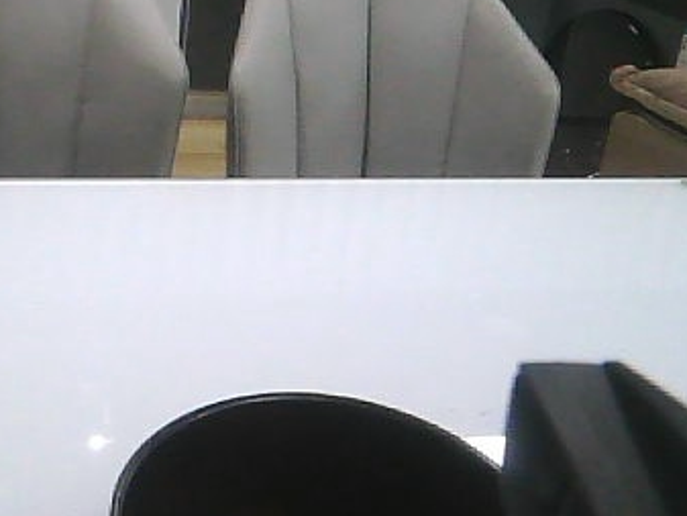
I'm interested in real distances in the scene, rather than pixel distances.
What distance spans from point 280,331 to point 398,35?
84.0 centimetres

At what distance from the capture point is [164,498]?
43.5cm

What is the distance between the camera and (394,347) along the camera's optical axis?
0.70m

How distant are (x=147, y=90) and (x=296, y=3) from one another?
253 mm

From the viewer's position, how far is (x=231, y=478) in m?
0.46

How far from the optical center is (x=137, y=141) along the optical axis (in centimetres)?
128.7

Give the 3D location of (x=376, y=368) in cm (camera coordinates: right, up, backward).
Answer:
(2.1, -7.2, -67.1)

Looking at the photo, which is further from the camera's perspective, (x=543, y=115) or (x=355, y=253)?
(x=543, y=115)

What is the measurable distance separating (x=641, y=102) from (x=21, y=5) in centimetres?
116.3

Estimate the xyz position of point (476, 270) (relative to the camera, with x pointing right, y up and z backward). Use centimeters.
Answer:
(10.6, -0.9, -82.9)

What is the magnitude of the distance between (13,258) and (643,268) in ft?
1.71

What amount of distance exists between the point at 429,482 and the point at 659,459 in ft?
1.20

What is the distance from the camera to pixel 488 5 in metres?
1.43

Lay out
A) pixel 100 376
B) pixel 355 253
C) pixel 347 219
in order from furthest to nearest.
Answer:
1. pixel 347 219
2. pixel 355 253
3. pixel 100 376

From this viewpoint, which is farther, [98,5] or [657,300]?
[98,5]

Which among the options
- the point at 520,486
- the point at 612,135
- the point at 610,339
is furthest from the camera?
the point at 612,135

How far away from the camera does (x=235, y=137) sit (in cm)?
129.4

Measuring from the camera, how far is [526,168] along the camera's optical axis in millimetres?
1427

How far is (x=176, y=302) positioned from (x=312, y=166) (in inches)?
29.10

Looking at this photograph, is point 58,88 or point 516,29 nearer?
point 58,88

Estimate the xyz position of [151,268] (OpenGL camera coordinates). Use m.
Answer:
(-0.145, -0.008, -0.751)

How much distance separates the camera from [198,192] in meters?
0.89

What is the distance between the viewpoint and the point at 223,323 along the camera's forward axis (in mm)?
692
